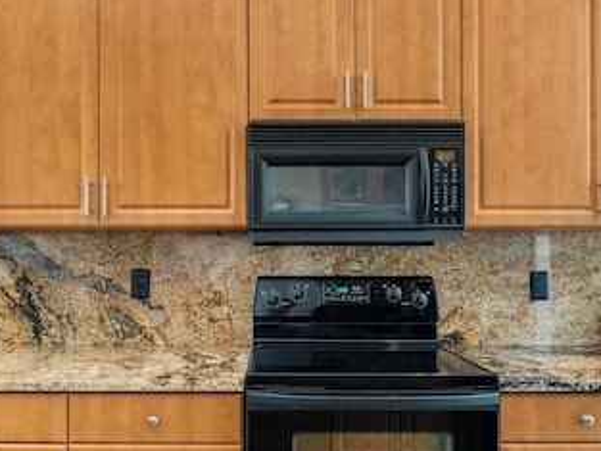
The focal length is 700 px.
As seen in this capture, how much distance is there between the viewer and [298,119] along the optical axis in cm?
233

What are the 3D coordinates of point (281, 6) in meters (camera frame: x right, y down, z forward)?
(-0.07, -0.72, 2.35)

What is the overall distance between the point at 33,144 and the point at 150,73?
0.46 meters

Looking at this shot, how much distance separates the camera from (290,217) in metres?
2.30

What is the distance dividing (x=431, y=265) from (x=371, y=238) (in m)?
0.43

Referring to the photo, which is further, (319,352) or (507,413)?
(319,352)

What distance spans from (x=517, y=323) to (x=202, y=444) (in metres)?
1.33

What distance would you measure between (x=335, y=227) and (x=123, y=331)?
928 mm

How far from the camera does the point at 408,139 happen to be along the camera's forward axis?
2317 mm

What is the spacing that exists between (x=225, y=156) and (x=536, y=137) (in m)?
1.04

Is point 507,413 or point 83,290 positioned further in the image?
point 83,290

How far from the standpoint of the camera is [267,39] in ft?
7.69

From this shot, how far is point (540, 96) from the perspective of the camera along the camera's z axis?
7.85 feet

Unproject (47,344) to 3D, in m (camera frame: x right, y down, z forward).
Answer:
(-0.96, 0.45, 2.61)

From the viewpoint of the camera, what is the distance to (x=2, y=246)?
262 cm

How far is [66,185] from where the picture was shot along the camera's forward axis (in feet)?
7.56

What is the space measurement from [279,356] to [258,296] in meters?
0.25

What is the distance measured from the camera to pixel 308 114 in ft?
7.68

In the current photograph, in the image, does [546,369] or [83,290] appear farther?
[83,290]

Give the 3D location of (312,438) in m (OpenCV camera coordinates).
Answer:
(0.03, 0.60, 1.98)

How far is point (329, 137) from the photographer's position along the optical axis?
2.30m
